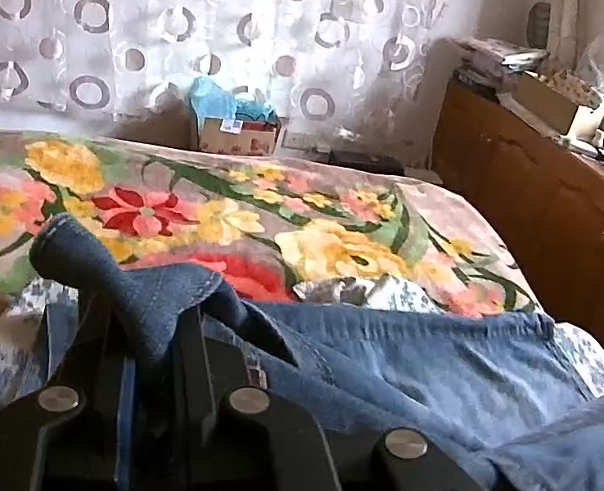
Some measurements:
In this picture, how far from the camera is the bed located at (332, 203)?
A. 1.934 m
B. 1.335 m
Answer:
B
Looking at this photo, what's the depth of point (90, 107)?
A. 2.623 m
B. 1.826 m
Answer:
B
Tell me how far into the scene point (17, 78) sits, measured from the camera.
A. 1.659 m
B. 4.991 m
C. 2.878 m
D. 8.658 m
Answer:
A
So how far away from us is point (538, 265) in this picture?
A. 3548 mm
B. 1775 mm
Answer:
B
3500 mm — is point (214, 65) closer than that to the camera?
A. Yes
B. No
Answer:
A
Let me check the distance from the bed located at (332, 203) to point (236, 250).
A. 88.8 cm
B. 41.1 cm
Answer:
B
